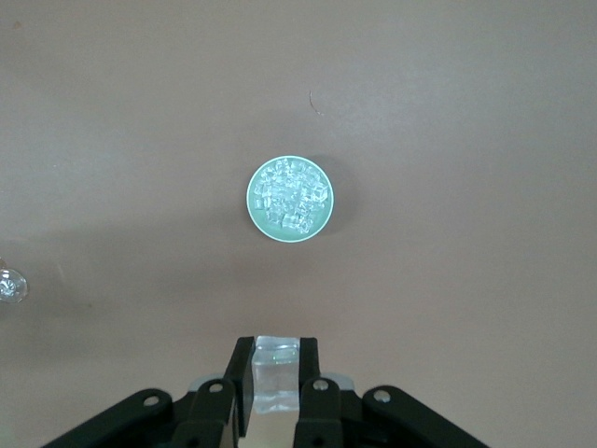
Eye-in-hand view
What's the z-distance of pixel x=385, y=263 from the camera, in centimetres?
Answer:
61.8 centimetres
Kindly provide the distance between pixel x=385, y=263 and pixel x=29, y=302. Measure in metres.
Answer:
0.672 metres
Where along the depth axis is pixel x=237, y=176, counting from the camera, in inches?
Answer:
23.9 inches
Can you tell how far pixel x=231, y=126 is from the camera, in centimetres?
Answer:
59.1 centimetres
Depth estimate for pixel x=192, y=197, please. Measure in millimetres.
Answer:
619 millimetres
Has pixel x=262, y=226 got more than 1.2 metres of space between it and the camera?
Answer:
no
